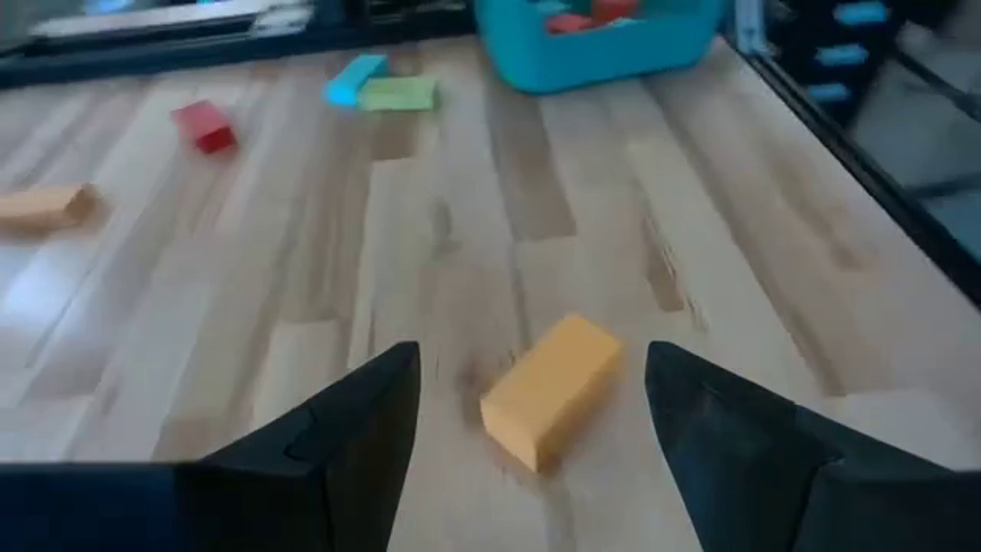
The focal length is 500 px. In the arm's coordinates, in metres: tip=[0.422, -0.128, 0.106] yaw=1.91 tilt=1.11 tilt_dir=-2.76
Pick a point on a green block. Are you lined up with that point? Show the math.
Green block: pixel (400, 92)
Going straight down, the gripper lands at: (544, 534)
Error right in the picture ≈ -0.094 m
Error up in the picture ≈ 0.328 m
Picture right, in the arm's axes = (cos(yaw), sin(yaw)) = (cos(1.91), sin(1.91)) = (-0.333, 0.943)
Picture up, in the arm's axes = (-sin(yaw), cos(yaw)) = (-0.943, -0.333)
Move = error right * picture right + error up * picture up = -0.094 * (-0.333, 0.943) + 0.328 * (-0.943, -0.333) = (-0.278, -0.198) m
Goal = tip + move = (0.422, -0.128) + (-0.278, -0.198) = (0.144, -0.326) m
Distance to move = sqrt((-0.278)^2 + (-0.198)^2) = 0.341 m
Lined up (within 0.02 m)? 0.341 >= 0.02, so no
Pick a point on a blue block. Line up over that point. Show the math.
Blue block: pixel (370, 68)
Going straight down, the gripper lands at: (544, 534)
Error right in the picture ≈ -0.127 m
Error up in the picture ≈ 0.371 m
Picture right, in the arm's axes = (cos(yaw), sin(yaw)) = (cos(1.91), sin(1.91)) = (-0.333, 0.943)
Picture up, in the arm's axes = (-sin(yaw), cos(yaw)) = (-0.943, -0.333)
Move = error right * picture right + error up * picture up = -0.127 * (-0.333, 0.943) + 0.371 * (-0.943, -0.333) = (-0.308, -0.243) m
Goal = tip + move = (0.422, -0.128) + (-0.308, -0.243) = (0.114, -0.371) m
Distance to move = sqrt((-0.308)^2 + (-0.243)^2) = 0.392 m
Lined up before moving (within 0.02 m)? 0.392 >= 0.02, so no
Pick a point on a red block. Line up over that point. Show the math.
Red block: pixel (203, 121)
Going straight down, the gripper lands at: (544, 534)
Error right in the picture ≈ -0.255 m
Error up in the picture ≈ 0.307 m
Picture right, in the arm's axes = (cos(yaw), sin(yaw)) = (cos(1.91), sin(1.91)) = (-0.333, 0.943)
Picture up, in the arm's axes = (-sin(yaw), cos(yaw)) = (-0.943, -0.333)
Move = error right * picture right + error up * picture up = -0.255 * (-0.333, 0.943) + 0.307 * (-0.943, -0.333) = (-0.205, -0.343) m
Goal = tip + move = (0.422, -0.128) + (-0.205, -0.343) = (0.217, -0.471) m
Distance to move = sqrt((-0.205)^2 + (-0.343)^2) = 0.400 m
Lined up before moving (within 0.02 m)? 0.400 >= 0.02, so no
